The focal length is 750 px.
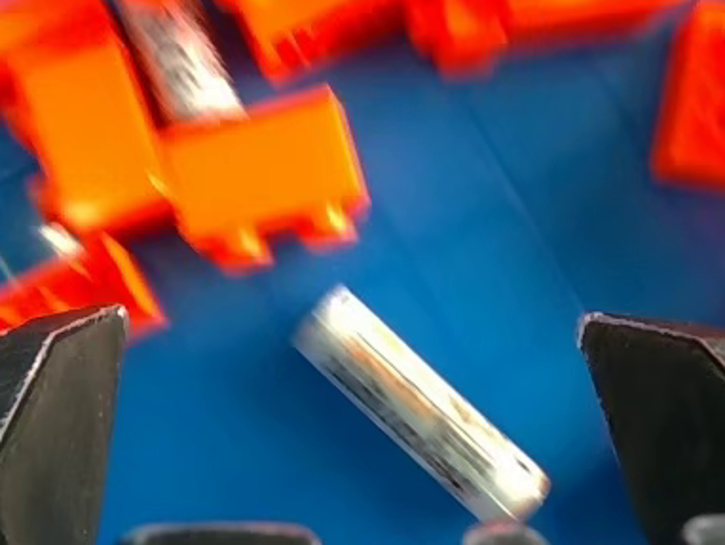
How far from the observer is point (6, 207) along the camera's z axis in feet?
0.42

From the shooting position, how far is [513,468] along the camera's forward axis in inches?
4.74

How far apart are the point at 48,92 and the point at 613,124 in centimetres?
9.9

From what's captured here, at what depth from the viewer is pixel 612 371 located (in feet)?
0.33

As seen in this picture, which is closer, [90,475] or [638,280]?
[90,475]

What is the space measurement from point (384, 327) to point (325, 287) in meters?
0.01

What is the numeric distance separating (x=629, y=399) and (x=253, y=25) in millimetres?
84

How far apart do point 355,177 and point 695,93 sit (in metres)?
0.06

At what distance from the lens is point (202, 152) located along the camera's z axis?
0.395ft

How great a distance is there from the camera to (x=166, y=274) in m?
0.13

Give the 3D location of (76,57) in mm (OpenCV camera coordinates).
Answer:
(-46, -35, 120)

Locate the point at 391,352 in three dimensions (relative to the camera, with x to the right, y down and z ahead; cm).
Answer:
(0.5, 1.3, 12.2)

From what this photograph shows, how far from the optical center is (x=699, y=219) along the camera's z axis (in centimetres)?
14.0

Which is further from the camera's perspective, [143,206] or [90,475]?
[143,206]

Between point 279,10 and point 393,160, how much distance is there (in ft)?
0.11

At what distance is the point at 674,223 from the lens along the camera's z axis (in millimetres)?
140

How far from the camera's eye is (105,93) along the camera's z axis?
0.12 meters

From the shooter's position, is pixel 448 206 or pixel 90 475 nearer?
pixel 90 475

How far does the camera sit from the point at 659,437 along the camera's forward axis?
0.09m

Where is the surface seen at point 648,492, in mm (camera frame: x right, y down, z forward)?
(34, 27, 92)

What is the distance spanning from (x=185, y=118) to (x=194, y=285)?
0.03m
